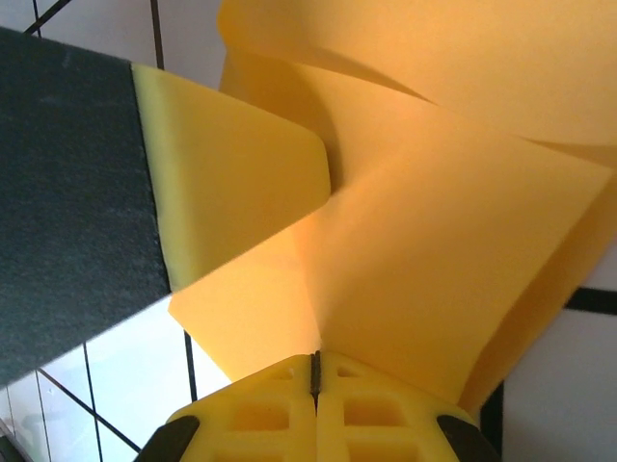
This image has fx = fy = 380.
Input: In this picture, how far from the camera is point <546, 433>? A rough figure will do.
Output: Maybe 7 cm.
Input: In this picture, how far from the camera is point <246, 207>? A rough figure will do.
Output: Maybe 7 cm.
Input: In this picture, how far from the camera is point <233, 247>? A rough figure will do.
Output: Maybe 6 cm.
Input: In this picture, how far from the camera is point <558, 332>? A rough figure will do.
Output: Maybe 6 cm.
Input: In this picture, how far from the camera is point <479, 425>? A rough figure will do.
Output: Maybe 7 cm.
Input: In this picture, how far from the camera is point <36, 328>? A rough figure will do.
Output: Maybe 6 cm.
